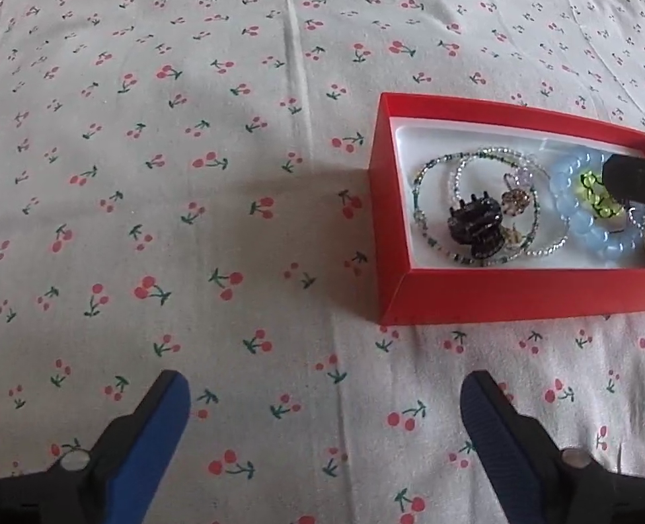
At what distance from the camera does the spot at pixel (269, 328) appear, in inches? about 6.7 inches
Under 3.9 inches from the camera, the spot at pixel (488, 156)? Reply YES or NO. NO
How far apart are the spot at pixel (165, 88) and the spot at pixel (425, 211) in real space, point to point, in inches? about 7.0 inches
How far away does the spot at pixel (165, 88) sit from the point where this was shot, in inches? about 8.9 inches
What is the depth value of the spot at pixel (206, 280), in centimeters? about 17.7 centimeters
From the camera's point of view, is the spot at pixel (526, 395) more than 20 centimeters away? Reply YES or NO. NO
